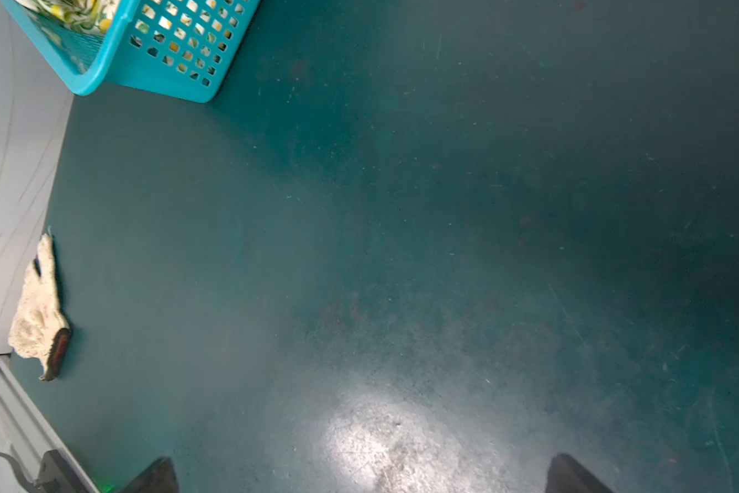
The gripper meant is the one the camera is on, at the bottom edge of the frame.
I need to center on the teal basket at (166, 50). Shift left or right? The answer is left.
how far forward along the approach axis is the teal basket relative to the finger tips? I'd say 26.8 cm.
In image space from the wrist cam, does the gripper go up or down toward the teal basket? Move the hand up.
